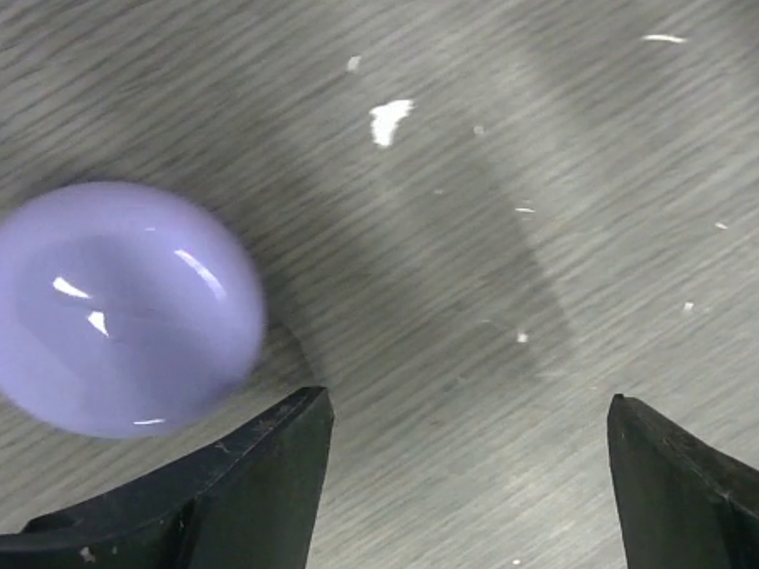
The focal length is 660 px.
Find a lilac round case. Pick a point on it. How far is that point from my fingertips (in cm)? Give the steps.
Where the fingertips would meet: pixel (465, 403), depth ≈ 14.9 cm
Lilac round case: pixel (114, 301), depth ≈ 11.3 cm
Forward = object depth − fingertip depth = 11.3 − 14.9 = -3.6 cm
Right of the fingertips ≈ -6.0 cm
Down from the fingertips ≈ -2.2 cm
Distance = √(forward² + right² + down²) = √((-3.6)² + (-6.0)² + (-2.2)²) = 7.3 cm
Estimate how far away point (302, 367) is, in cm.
15.0
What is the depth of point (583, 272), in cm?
16.4
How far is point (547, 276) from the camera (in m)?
0.16
